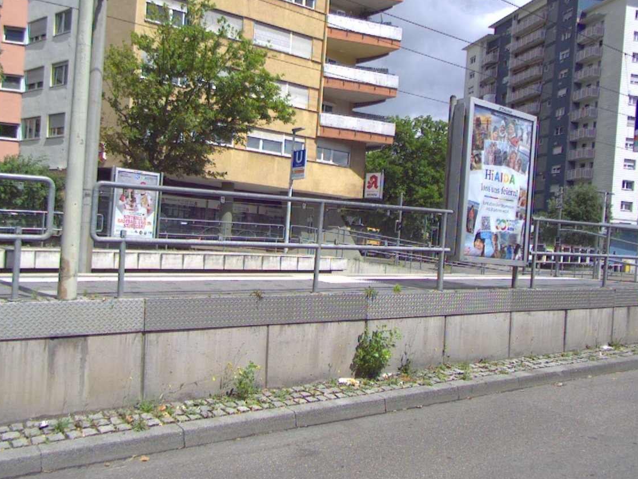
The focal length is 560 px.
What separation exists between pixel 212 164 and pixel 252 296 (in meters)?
25.1

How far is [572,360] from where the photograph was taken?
23.6ft

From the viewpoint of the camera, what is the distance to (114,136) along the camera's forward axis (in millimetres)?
26859

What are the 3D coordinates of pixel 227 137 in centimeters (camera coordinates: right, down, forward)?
(-421, -449, 2551)

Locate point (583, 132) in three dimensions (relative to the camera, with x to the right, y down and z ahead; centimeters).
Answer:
(3674, -1452, 8495)

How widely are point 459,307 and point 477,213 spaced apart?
3.69 ft

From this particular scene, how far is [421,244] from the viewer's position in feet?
21.3

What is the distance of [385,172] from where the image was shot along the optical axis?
41336 millimetres

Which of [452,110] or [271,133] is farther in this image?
[271,133]

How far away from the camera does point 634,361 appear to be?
8015 millimetres

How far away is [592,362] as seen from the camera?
7.57 metres

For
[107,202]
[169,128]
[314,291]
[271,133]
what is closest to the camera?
[314,291]

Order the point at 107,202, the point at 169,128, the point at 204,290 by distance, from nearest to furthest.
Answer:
the point at 204,290, the point at 107,202, the point at 169,128

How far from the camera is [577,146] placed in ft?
279

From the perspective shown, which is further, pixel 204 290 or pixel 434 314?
pixel 434 314

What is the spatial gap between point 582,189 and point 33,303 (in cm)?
6836

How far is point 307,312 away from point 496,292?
294cm

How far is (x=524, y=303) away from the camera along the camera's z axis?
749cm

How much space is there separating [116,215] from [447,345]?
36.6 feet

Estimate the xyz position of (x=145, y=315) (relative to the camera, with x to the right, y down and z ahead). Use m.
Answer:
(-1.40, 0.59, 4.40)

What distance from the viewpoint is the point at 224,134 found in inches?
1000

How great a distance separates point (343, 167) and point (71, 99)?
101 feet
